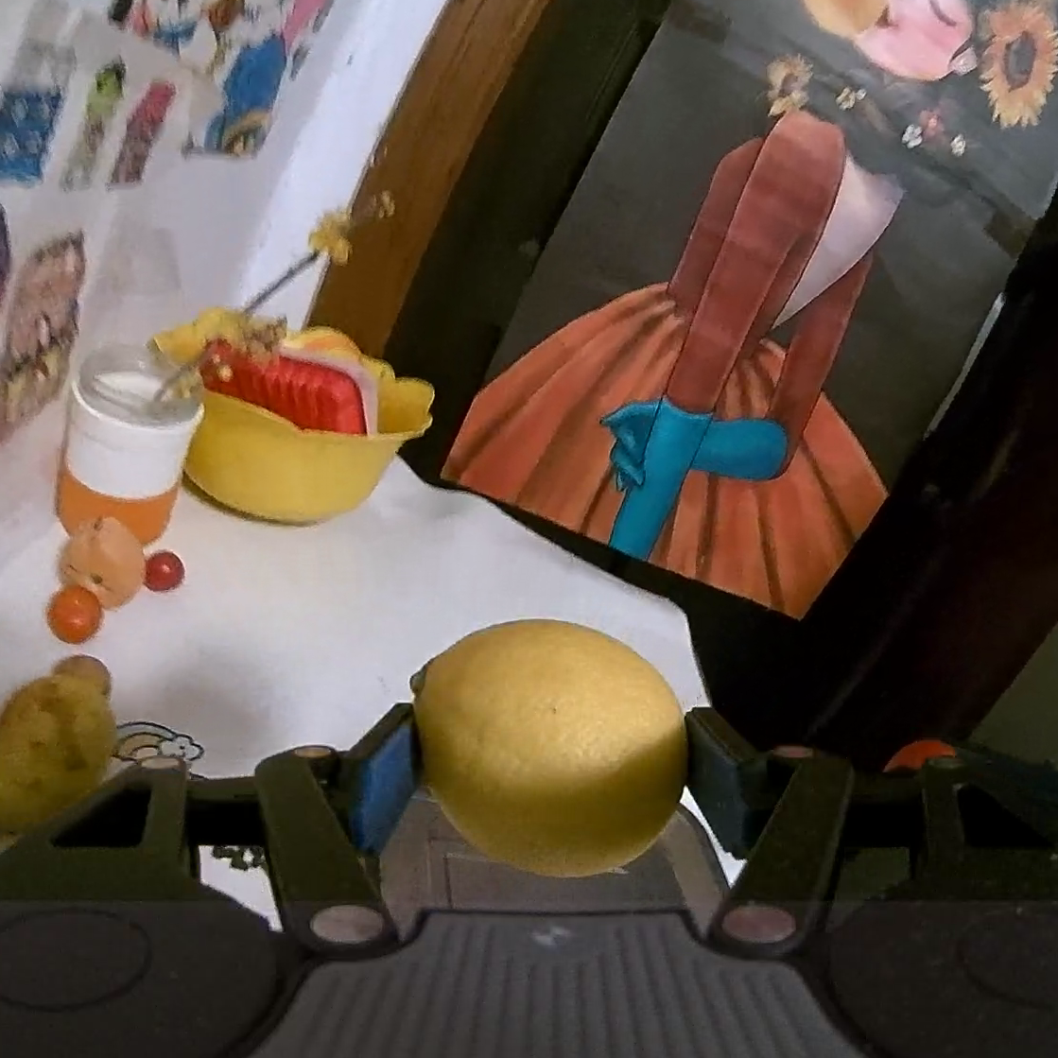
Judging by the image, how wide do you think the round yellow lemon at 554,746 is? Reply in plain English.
The breadth of the round yellow lemon at 554,746 is about 0.052 m.

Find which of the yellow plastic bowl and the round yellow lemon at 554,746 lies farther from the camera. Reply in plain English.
Between the yellow plastic bowl and the round yellow lemon at 554,746, the one lying at greater depth is the yellow plastic bowl.

